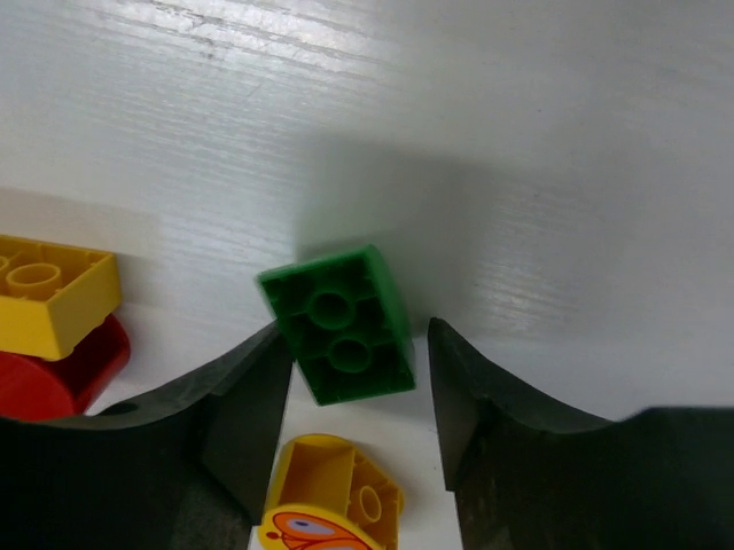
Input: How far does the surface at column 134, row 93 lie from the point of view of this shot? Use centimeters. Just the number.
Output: 12.1
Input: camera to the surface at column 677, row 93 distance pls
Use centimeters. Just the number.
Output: 11.0
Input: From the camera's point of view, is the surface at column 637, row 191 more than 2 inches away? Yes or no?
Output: yes
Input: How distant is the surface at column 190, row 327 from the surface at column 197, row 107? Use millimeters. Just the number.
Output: 75
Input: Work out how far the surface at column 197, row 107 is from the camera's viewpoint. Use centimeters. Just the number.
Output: 12.1
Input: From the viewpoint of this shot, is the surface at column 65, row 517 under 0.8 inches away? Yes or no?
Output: no
